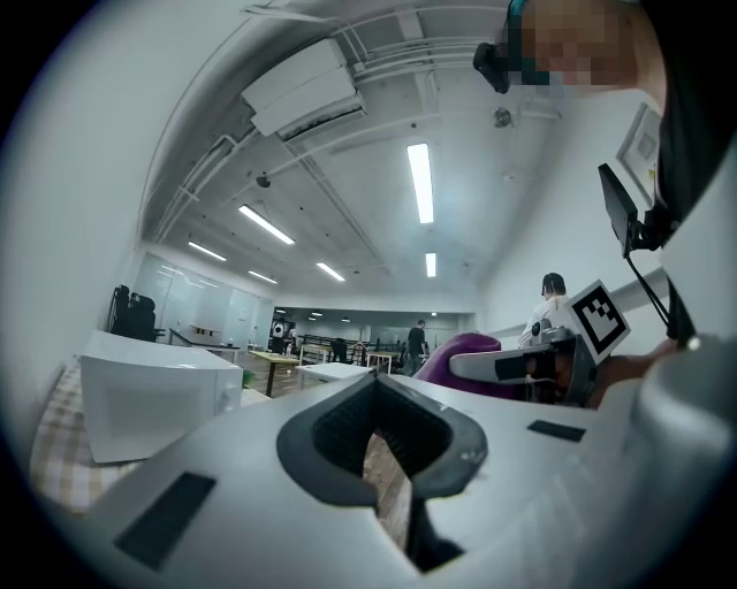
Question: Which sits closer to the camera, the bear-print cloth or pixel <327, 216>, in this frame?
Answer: bear-print cloth not visible

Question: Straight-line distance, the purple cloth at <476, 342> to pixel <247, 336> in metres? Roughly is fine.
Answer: 6.7 m

